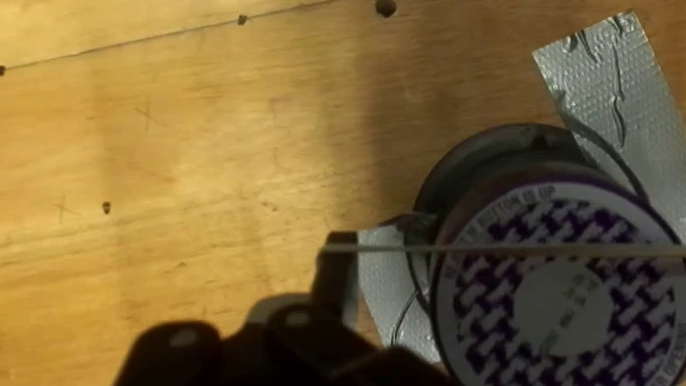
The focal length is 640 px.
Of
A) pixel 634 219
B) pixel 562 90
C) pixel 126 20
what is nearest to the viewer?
pixel 634 219

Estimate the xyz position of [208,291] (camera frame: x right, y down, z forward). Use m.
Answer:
(-0.064, 0.047, 0.319)

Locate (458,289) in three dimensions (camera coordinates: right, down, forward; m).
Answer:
(0.030, 0.025, 0.161)

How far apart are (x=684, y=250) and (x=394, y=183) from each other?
160 mm

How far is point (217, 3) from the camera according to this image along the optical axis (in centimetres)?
30.7

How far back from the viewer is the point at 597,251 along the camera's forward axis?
0.501 ft

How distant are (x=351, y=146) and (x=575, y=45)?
11.2cm

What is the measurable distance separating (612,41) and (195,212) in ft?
0.689

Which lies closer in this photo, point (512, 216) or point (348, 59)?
point (512, 216)

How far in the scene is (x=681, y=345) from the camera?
0.150 meters

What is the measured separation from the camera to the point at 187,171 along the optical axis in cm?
31.7

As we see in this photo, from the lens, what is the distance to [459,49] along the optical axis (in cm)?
28.5

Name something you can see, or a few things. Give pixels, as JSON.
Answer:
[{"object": "pale rubber band", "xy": [565, 250]}]

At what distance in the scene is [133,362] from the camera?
107 mm

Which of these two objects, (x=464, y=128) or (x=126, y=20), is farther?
(x=126, y=20)

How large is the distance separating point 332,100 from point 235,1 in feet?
0.217

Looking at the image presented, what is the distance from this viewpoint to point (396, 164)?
0.295 m

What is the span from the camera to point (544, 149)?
26.5 cm
